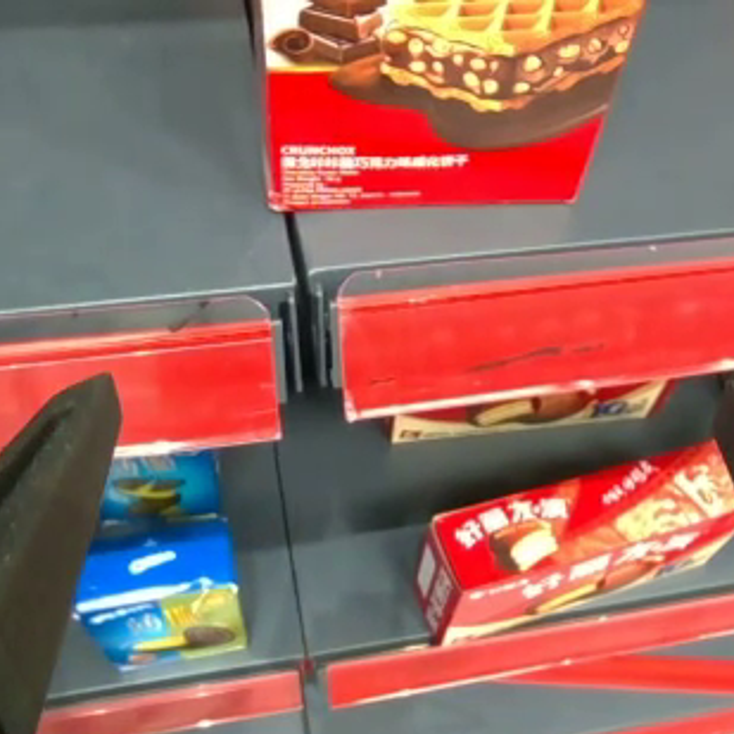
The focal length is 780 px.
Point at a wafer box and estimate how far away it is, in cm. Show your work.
Pixel: (435, 96)
Edge pixels: (264, 105), (609, 105)
Size in the image = 609 − 264 = 345 px
Actual size ≈ 9.9 cm
Depth = focal length × actual size / size in the image = 780 × 9.9 / 345 = 22.4 cm
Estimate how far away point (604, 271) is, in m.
0.246
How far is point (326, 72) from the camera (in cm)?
20.4
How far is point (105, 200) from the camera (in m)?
0.248
